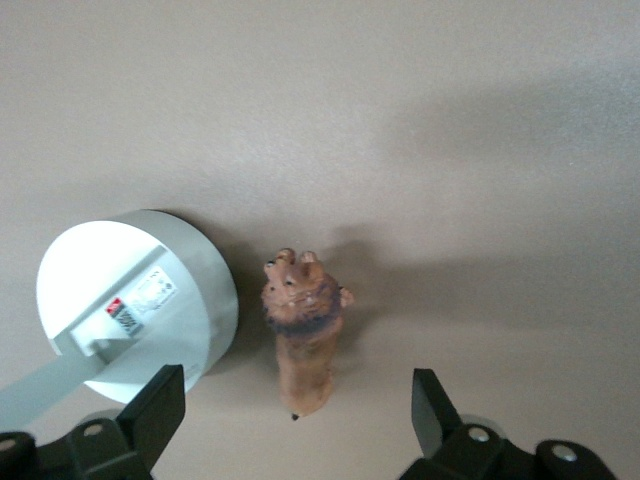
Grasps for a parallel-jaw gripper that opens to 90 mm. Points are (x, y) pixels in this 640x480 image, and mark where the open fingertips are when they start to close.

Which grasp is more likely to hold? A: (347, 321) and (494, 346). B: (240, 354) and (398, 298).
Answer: B

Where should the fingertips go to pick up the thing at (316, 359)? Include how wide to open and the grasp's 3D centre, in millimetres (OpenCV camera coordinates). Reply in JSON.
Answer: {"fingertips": [[263, 327], [366, 339]], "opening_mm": 52, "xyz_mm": [-5, 44, 191]}

